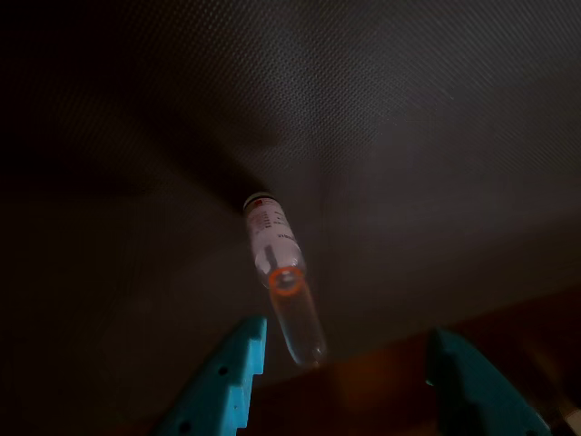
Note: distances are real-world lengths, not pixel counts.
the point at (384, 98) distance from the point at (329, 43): 0.030 m.
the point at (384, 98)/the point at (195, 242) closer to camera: The point at (384, 98).
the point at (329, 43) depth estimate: 0.099 m.
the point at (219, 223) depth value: 0.146 m.
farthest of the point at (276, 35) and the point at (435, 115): The point at (435, 115).
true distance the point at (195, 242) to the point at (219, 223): 0.015 m.
